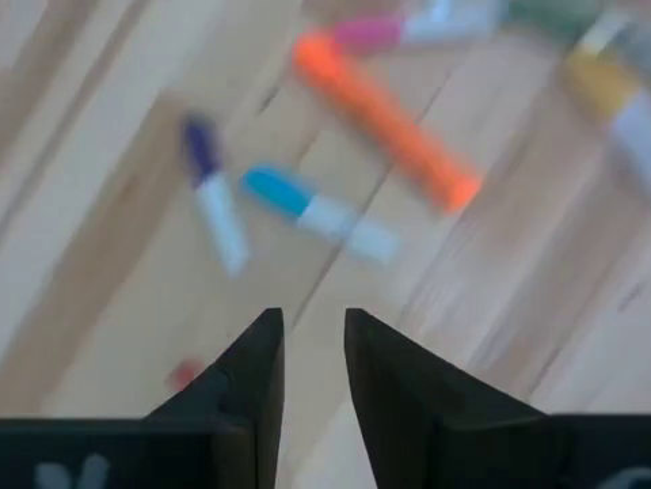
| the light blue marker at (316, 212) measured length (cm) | 8.9 |
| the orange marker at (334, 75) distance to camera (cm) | 22.7 |
